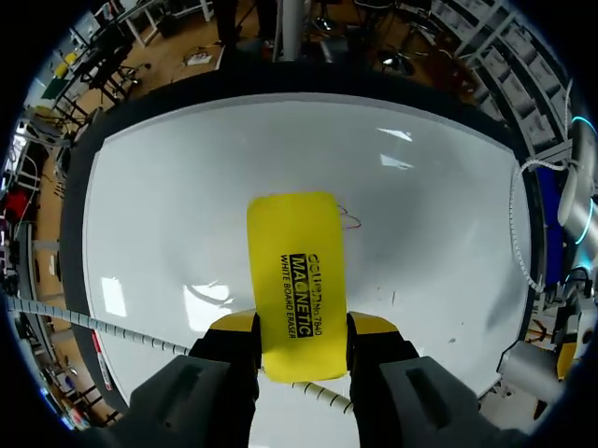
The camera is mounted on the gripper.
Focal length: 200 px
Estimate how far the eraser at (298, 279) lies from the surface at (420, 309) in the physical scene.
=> My estimate is 0.179 meters.
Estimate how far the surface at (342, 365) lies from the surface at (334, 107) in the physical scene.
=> My estimate is 0.248 meters.
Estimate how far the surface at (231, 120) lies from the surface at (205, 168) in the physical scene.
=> My estimate is 0.064 meters.
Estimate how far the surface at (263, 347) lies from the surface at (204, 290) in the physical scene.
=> My estimate is 0.114 meters.
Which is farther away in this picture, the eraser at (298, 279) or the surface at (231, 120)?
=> The surface at (231, 120) is further away.
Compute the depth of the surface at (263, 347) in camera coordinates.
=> 0.092 meters from the camera.
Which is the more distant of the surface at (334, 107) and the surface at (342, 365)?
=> The surface at (334, 107) is more distant.
